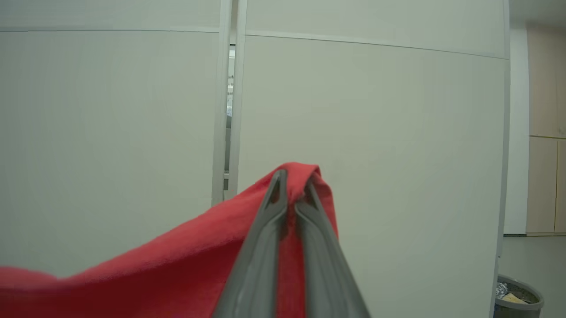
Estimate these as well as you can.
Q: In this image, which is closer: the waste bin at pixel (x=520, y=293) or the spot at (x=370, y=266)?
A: The spot at (x=370, y=266) is nearer the lens.
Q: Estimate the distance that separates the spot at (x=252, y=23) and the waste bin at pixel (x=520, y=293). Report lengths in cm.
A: ~153.7 cm
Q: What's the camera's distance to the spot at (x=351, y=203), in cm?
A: Roughly 74.7 cm.
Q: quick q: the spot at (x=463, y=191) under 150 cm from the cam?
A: yes
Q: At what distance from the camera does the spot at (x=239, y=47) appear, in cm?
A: Roughly 71.8 cm from the viewpoint.
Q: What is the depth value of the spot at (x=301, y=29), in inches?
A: It's roughly 28.2 in from the lens.
